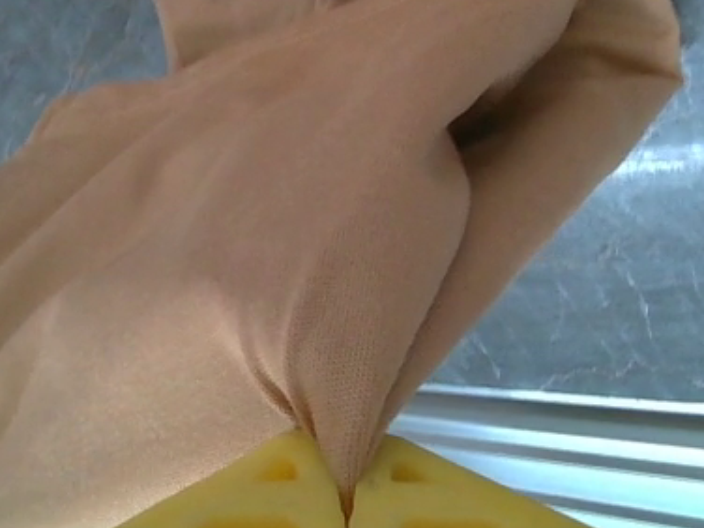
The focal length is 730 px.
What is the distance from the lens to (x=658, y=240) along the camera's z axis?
10.00 inches

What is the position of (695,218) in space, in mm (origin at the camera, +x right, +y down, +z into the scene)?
(115, -15, 243)

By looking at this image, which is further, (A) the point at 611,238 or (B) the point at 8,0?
(B) the point at 8,0

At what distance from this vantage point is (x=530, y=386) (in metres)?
0.322

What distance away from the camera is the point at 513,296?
30.1cm

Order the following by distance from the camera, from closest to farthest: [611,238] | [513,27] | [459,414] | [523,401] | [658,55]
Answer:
1. [513,27]
2. [658,55]
3. [611,238]
4. [523,401]
5. [459,414]

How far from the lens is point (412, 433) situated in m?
0.375

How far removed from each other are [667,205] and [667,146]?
0.021 meters

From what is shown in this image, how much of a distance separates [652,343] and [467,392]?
0.093 m

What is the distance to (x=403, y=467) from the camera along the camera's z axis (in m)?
0.083

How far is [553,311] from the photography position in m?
0.294

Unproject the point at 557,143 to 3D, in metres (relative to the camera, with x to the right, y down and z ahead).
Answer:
(0.058, -0.034, 0.205)

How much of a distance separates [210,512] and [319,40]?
0.591 ft

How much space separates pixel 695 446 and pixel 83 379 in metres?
0.241

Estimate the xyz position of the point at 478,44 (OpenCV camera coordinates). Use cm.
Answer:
(3.2, -5.5, 17.9)

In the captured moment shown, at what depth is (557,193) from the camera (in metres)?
0.197

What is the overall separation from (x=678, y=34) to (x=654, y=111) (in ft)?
0.078

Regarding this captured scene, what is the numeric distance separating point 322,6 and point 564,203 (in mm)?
114

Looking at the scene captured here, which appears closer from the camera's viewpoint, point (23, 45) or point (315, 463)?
point (315, 463)

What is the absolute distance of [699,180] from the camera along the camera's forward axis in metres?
0.235

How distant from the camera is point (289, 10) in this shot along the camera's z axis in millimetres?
264

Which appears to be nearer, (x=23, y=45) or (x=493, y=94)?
(x=493, y=94)

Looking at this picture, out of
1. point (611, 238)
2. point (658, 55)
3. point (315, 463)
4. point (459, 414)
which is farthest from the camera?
point (459, 414)
